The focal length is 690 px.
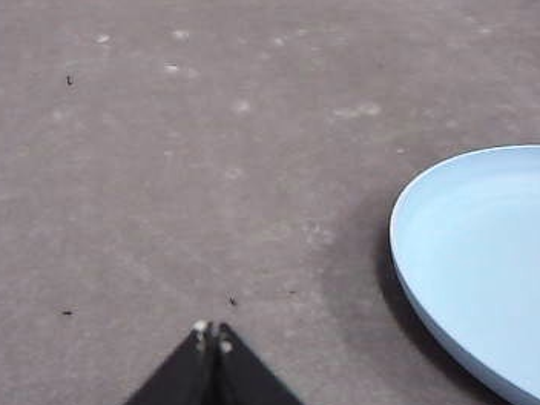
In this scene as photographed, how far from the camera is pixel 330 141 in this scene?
0.445 meters

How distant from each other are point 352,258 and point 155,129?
16.9cm

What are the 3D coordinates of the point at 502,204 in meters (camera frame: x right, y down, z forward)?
(0.123, 0.001, 0.382)

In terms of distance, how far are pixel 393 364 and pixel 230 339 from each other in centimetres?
18.1

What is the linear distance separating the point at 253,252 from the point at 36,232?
0.111 meters

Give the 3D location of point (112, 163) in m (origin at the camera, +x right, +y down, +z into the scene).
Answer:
(-0.093, -0.023, 0.407)

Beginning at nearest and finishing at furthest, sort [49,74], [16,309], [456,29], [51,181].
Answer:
[16,309], [51,181], [49,74], [456,29]

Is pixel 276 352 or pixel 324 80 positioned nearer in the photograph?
pixel 276 352

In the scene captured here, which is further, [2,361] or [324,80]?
[324,80]

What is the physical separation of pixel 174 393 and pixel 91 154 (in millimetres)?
333

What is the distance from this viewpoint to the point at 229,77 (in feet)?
1.705

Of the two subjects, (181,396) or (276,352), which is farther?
(276,352)

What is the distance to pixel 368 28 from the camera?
0.618 m

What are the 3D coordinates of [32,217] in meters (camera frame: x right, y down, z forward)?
(-0.124, 0.008, 0.358)

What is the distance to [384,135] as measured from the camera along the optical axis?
0.455 metres

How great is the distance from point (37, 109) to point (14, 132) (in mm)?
34

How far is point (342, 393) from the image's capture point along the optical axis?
10.81 inches

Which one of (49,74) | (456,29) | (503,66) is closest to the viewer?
(49,74)

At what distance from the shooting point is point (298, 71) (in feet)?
1.762

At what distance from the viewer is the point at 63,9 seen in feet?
2.053

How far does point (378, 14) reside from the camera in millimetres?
650

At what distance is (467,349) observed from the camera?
26.7cm

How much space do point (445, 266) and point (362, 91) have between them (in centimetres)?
20.5
